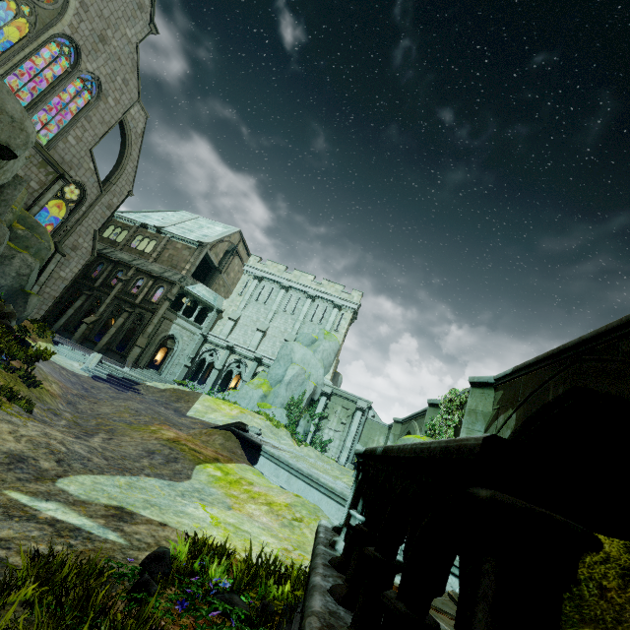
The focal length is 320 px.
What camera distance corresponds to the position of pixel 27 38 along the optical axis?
749 inches

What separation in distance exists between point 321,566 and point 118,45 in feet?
113

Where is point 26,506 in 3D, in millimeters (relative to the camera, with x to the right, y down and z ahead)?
(-3726, 2469, 4062)

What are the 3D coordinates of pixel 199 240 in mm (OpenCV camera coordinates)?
(-12565, -8073, 34219)

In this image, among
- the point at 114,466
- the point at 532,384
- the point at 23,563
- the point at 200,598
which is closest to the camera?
the point at 23,563

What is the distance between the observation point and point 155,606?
2.77 m

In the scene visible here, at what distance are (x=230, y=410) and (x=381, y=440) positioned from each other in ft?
45.9

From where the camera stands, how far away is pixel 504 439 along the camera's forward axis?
696 mm

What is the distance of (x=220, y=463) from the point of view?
33.7 ft

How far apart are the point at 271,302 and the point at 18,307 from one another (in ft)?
67.4

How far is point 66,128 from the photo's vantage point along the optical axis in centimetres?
2259

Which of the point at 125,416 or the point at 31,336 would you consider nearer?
the point at 125,416

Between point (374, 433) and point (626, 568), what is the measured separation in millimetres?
29840

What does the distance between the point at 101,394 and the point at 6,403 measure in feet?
34.3

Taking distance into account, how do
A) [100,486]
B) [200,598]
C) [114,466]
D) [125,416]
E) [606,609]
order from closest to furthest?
[606,609] < [200,598] < [100,486] < [114,466] < [125,416]

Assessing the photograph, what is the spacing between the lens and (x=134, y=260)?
33.8 meters

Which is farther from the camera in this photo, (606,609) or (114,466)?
(114,466)

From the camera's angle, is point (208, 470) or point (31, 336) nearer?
point (208, 470)

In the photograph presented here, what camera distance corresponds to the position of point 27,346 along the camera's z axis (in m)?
12.3

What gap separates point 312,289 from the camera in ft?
115

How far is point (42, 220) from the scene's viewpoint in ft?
83.1

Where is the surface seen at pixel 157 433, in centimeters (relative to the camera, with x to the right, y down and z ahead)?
(-561, 424, 1125)

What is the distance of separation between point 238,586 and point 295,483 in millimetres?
6717
